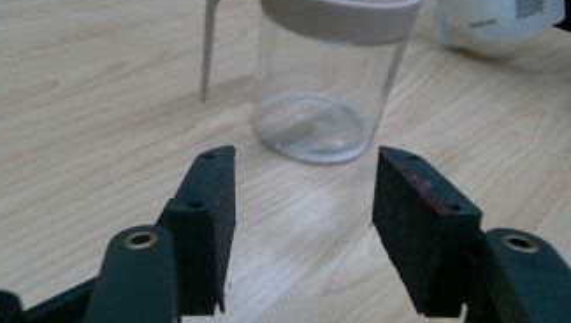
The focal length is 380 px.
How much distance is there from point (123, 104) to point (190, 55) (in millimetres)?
82

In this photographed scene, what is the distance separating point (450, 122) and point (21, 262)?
10.53 inches

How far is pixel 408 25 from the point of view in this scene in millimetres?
181

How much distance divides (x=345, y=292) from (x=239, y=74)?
184mm

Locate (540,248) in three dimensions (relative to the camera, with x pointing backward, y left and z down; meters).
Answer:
(-0.068, -0.044, 0.015)

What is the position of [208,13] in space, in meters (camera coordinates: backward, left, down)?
(-0.184, 0.038, -0.073)

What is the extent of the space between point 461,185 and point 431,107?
81mm

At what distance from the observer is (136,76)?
0.268 m

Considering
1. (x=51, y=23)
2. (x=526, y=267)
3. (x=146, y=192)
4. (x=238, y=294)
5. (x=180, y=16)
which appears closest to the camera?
(x=526, y=267)

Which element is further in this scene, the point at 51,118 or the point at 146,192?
the point at 51,118

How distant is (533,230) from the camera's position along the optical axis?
0.677 feet

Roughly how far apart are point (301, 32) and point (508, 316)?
14.4 centimetres

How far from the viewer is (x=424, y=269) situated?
80 millimetres

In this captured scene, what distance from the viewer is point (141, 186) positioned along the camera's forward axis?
0.192m

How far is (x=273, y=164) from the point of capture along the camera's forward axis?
0.218 meters

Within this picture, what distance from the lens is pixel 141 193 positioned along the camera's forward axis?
0.188 metres

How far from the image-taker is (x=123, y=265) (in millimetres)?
60

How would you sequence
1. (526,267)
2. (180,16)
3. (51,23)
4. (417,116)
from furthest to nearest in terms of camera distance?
(180,16) → (51,23) → (417,116) → (526,267)

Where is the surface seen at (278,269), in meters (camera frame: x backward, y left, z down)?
(-0.167, 0.003, 0.047)

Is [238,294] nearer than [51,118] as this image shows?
Yes

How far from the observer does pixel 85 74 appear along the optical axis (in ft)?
0.854

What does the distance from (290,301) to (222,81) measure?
0.570 feet

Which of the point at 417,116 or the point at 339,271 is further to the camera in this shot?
the point at 417,116
